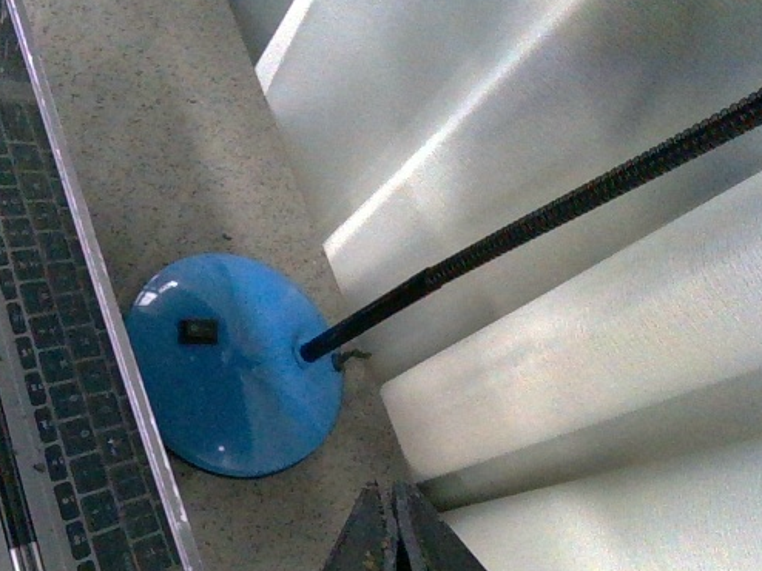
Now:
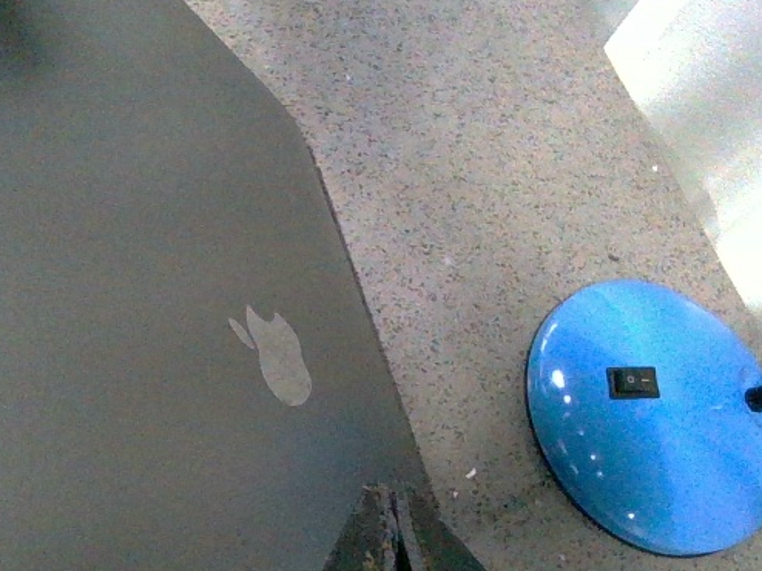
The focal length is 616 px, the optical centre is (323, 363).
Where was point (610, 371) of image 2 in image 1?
[180, 321]
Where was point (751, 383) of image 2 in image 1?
[307, 339]
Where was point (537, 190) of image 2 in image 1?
[164, 173]
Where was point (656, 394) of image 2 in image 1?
[215, 341]
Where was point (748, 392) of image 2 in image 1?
[304, 346]
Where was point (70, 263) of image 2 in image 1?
out of view
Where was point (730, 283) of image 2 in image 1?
[328, 267]
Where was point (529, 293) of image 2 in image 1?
[140, 259]
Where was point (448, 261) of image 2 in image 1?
hidden
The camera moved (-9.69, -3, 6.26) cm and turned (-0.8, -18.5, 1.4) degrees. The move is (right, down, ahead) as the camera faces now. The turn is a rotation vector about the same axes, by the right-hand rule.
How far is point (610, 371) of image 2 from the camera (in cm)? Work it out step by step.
In image 1: (180, 321)
Lens distortion: small
With the camera's turn undone = (180, 321) rotated by (0.8, 18.5, -1.4) degrees = (380, 314)
Disparity in x = 380 - 610 = -230 px
Pixels from centre = 380 - 323 = 57 px
Depth = (focal length * move right - pixels from centre * move ahead) / disparity = (616 * (-9.69) - 57 * 6.26) / (-230) = (-5969.04 - 356.82) / (-230) = -6325.86 / (-230) = 27.5 cm
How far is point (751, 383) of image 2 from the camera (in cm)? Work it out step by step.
In image 1: (307, 339)
Lens distortion: small
With the camera's turn undone = (307, 339) rotated by (0.8, 18.5, -1.4) degrees = (511, 327)
Disparity in x = 511 - 751 = -240 px
Pixels from centre = 511 - 323 = 188 px
Depth = (focal length * move right - pixels from centre * move ahead) / disparity = (616 * (-9.69) - 188 * 6.26) / (-240) = (-5969.04 - 1176.88) / (-240) = -7145.92 / (-240) = 29.8 cm
